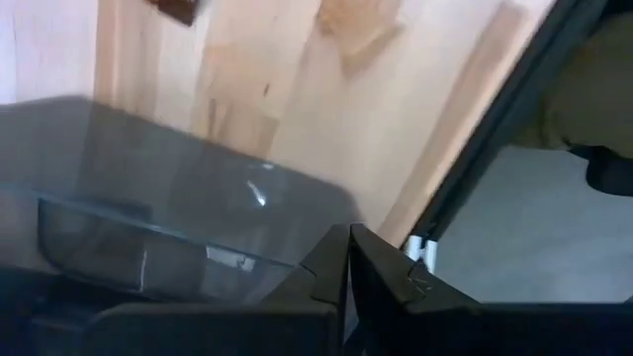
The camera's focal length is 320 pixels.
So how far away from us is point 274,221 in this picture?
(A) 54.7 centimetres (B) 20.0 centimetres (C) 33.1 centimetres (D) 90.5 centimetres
(B)
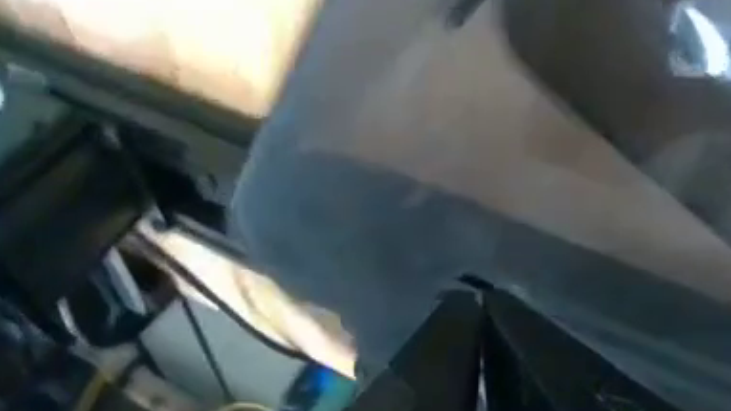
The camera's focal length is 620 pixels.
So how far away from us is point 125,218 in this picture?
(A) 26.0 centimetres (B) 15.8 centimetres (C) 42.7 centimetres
(A)
